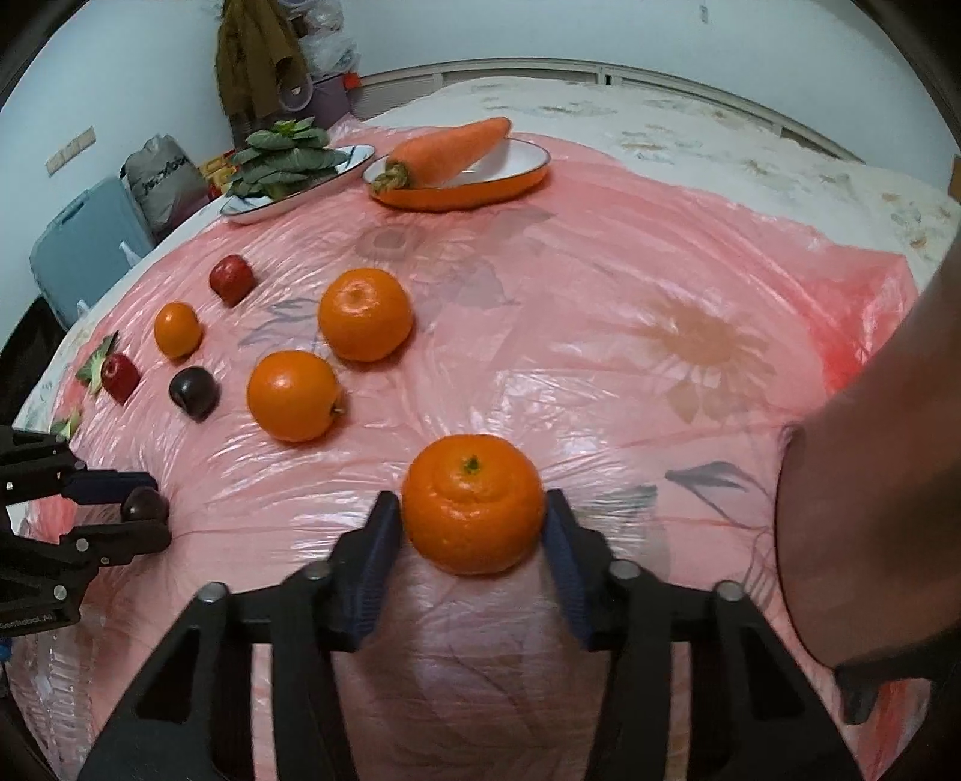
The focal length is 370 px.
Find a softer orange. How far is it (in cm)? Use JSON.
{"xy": [472, 494], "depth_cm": 9.6}
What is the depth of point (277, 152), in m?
0.261
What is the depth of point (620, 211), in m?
0.227
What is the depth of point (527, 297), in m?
0.176
